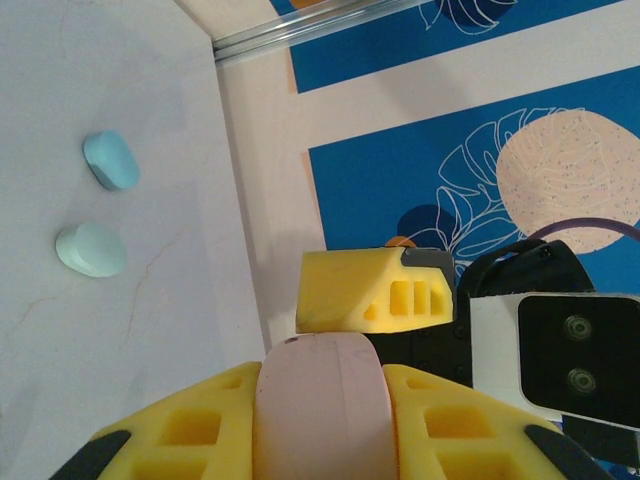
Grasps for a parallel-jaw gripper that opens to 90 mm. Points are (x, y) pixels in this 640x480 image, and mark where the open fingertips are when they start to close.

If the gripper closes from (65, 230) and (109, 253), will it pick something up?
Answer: No

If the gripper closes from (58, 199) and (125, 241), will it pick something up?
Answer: No

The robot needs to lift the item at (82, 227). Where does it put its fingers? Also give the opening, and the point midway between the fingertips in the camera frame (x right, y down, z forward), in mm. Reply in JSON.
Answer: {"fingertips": [[82, 207], [83, 299]], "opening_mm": 83, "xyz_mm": [-209, 11, 343]}

